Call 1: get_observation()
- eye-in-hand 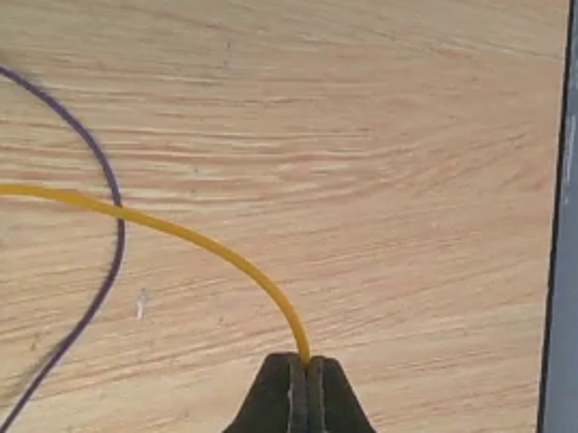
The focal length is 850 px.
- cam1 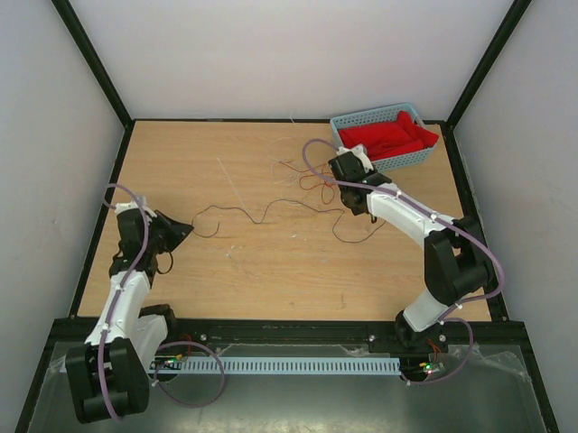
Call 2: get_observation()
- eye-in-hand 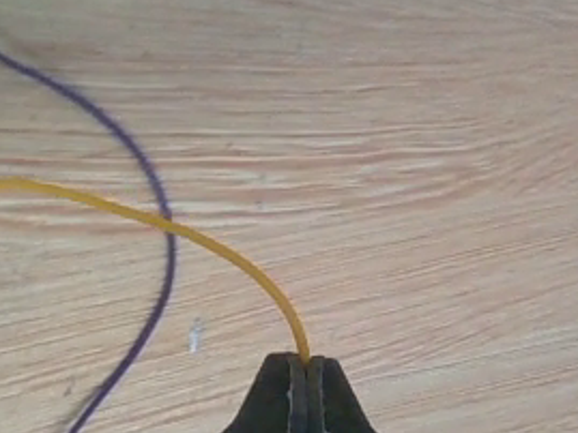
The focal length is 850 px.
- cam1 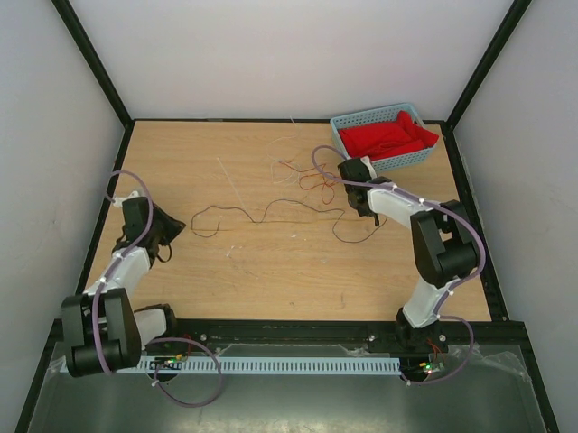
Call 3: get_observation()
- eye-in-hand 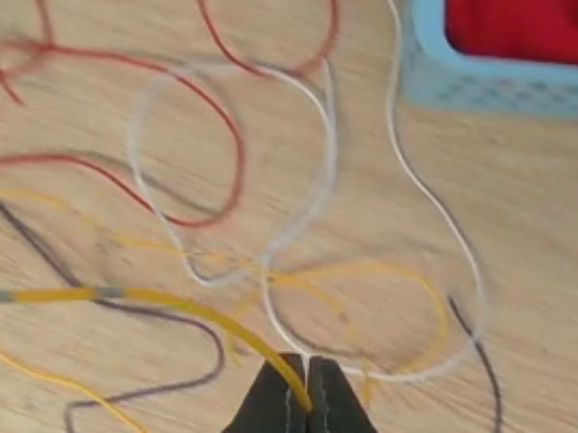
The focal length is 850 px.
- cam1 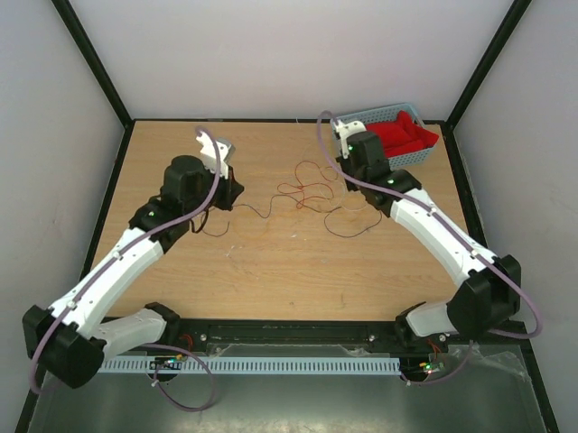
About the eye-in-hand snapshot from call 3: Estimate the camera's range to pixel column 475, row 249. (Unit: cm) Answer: 38.4
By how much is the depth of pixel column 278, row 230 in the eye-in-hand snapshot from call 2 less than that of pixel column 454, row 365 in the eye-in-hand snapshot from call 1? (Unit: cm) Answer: 14.0
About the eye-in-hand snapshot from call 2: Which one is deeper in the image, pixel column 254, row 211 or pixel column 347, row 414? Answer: pixel column 254, row 211
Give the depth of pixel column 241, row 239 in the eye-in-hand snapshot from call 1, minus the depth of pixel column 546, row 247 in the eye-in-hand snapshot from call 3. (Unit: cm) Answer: -9.4
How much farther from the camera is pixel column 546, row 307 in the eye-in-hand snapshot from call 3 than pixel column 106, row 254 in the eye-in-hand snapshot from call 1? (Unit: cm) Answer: 12.2
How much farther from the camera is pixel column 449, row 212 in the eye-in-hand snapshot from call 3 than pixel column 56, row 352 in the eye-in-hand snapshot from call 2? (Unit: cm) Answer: 17.8
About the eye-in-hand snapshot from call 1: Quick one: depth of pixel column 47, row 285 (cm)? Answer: 25.0
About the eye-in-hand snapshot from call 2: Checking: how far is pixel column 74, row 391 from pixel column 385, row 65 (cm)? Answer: 12.6
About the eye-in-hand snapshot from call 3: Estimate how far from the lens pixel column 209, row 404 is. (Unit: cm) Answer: 36.1
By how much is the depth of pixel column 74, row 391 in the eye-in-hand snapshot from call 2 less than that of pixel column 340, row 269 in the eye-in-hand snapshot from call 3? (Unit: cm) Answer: 16.5
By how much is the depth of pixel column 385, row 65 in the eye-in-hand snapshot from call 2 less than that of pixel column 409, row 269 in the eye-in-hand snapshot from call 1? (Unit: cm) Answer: 10.1
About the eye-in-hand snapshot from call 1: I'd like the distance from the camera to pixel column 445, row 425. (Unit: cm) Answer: 38.1
